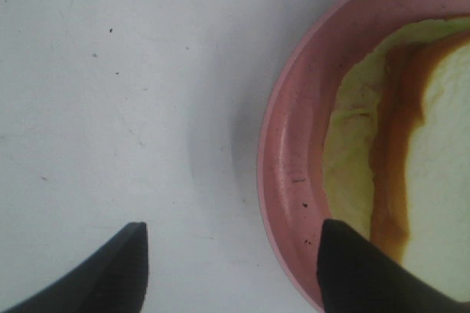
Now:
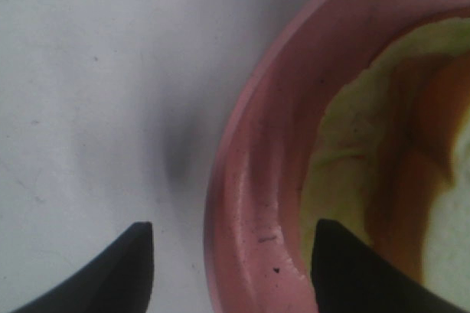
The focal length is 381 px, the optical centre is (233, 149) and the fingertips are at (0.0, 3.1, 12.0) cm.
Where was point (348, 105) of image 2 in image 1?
[357, 78]
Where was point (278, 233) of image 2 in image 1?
[306, 176]
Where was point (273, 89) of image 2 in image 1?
[306, 67]
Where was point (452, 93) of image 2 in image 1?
[423, 63]
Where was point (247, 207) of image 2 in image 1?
[285, 154]
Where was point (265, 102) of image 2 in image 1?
[300, 77]
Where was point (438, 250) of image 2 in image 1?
[415, 169]
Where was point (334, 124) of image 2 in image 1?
[347, 92]
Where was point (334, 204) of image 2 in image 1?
[348, 149]
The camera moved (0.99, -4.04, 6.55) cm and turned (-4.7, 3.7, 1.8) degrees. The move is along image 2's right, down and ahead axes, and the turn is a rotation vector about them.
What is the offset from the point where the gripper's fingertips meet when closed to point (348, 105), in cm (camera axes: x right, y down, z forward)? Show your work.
In image 1: (357, 78)
Lens distortion: small
With the camera's turn undone = (357, 78) rotated by (4.7, -3.7, -1.8) degrees = (330, 43)
Parallax in y = 43 − 105 = -62 px
Pixels from centre = 43 − 149 = -106 px
Depth = (focal length × move down − pixels from centre × move ahead) / parallax = (381 × (-4.04) − (-106) × 6.55) / (-62) = (-1539.24 − (-694.3)) / (-62) = -844.94 / (-62) = 13.6 cm
Right of the camera = (x − centre x) × depth / focal length = (348 − 233) × 13.6 / 381 = 4.1 cm
Down from the camera = (y − centre y) × depth / focal length = (105 − 149) × 13.6 / 381 = -1.6 cm
Offset = (right, down, depth) − fingertips = (4.1, -1.6, 13.6) − (0.0, 3.1, 12.0) = (4.1, -4.7, 1.6) cm
If I closed now, would that point be between the fingertips? no
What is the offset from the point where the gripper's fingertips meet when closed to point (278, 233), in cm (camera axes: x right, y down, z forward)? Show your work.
In image 1: (306, 176)
Lens distortion: small
With the camera's turn undone = (306, 176) rotated by (4.7, -3.7, -1.8) degrees = (281, 143)
Parallax in y = 143 − 233 = -90 px
Pixels from centre = 143 − 149 = -6 px
Depth = (focal length × move down − pixels from centre × move ahead) / parallax = (381 × (-4.04) − (-6) × 6.55) / (-90) = (-1539.24 − (-39.3)) / (-90) = -1499.94 / (-90) = 16.7 cm
Right of the camera = (x − centre x) × depth / focal length = (278 − 233) × 16.7 / 381 = 2.0 cm
Down from the camera = (y − centre y) × depth / focal length = (233 − 149) × 16.7 / 381 = 3.7 cm
Offset = (right, down, depth) − fingertips = (2.0, 3.7, 16.7) − (0.0, 3.1, 12.0) = (2.0, 0.6, 4.7) cm
If I closed now, would that point be between the fingertips? no
